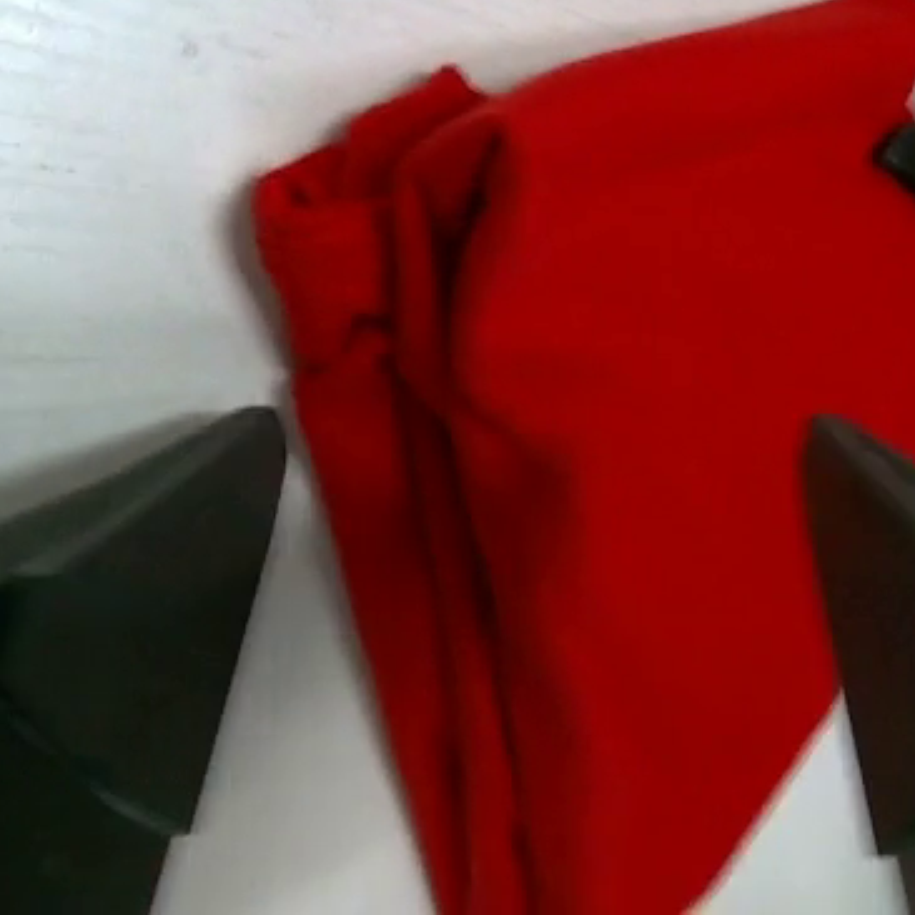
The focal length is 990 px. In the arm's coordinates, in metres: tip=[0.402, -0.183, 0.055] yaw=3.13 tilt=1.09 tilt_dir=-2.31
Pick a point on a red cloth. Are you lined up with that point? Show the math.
Red cloth: at (643, 414)
Going straight down, the gripper lands at: (404, 403)
Gap right in the picture ≈ 0.062 m
Gap up in the picture ≈ -0.013 m
Picture right, in the arm's axes = (cos(yaw), sin(yaw)) = (cos(3.13), sin(3.13)) = (-1.000, 0.012)
Picture up, in the arm's axes = (-sin(yaw), cos(yaw)) = (-0.012, -1.000)
Move = gap right * picture right + gap up * picture up = 0.062 * (-1.000, 0.012) + (-0.013) * (-0.012, -1.000) = (-0.062, 0.014) m
Goal = tip + move = (0.402, -0.183) + (-0.062, 0.014) = (0.340, -0.169) m
Length of the move = sqrt((-0.062)^2 + 0.014^2) = 0.064 m
Lined up (within 0.02 m)? 0.064 >= 0.02, so no
